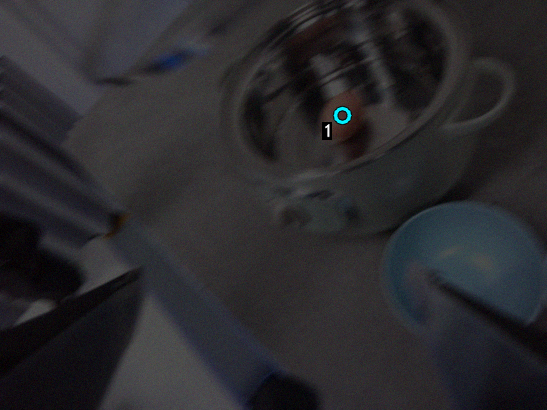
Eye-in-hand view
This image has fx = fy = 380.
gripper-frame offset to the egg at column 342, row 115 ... Right by 6.6 centimetres / up by 1.2 centimetres / forward by 29.6 centimetres
